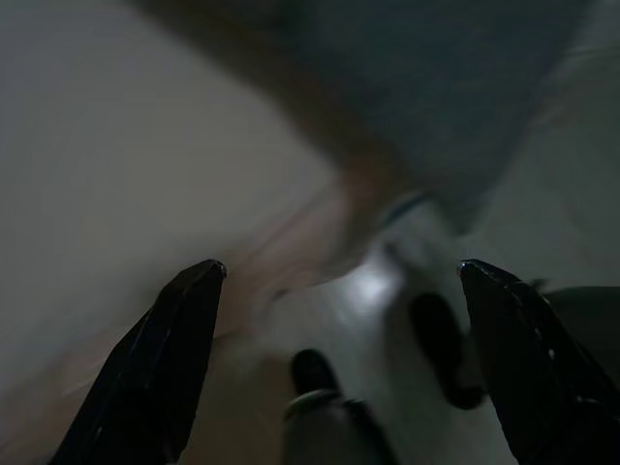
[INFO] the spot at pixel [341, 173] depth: 24.0 cm.
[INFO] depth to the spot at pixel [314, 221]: 24.9 cm.
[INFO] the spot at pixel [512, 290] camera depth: 8.6 cm.
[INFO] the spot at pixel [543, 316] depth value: 7.8 cm.
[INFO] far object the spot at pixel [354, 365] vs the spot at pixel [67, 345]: The spot at pixel [354, 365].
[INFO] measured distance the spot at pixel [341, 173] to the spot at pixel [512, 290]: 16.3 cm.
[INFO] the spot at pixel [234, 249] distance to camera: 23.8 cm.
